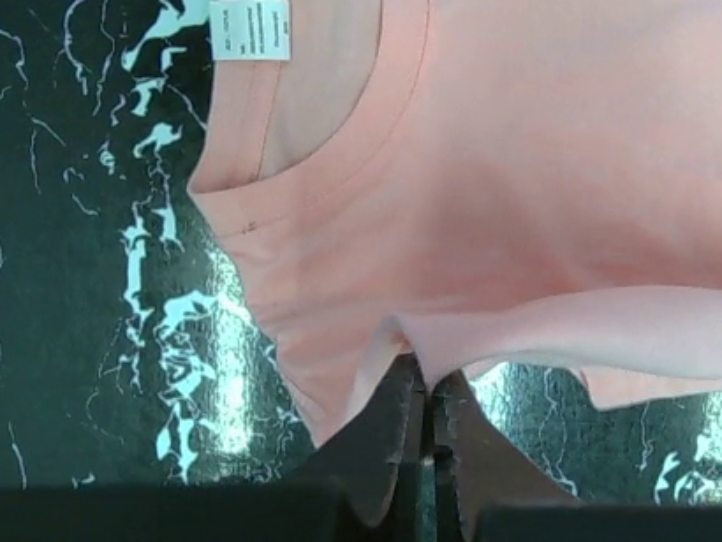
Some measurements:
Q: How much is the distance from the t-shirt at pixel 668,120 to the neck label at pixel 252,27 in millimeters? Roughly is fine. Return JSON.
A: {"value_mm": 191}
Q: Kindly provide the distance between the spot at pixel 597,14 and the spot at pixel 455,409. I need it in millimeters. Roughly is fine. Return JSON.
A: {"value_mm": 253}
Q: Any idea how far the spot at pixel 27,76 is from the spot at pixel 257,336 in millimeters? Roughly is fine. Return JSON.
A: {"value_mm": 149}
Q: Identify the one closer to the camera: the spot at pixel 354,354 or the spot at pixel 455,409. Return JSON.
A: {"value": "spot at pixel 455,409"}
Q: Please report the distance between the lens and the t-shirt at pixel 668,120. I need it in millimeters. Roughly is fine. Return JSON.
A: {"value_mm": 306}
